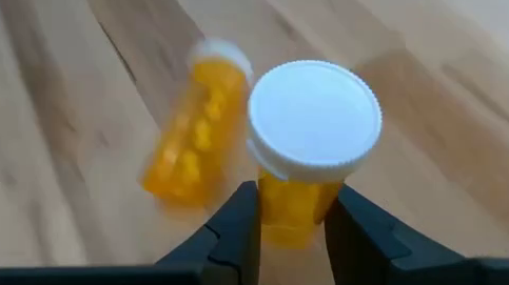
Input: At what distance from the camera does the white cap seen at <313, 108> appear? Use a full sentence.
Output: Seen from the camera, the white cap seen at <313, 108> lies at a depth of 6.9 cm.
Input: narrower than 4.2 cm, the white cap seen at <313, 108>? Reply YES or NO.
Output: YES
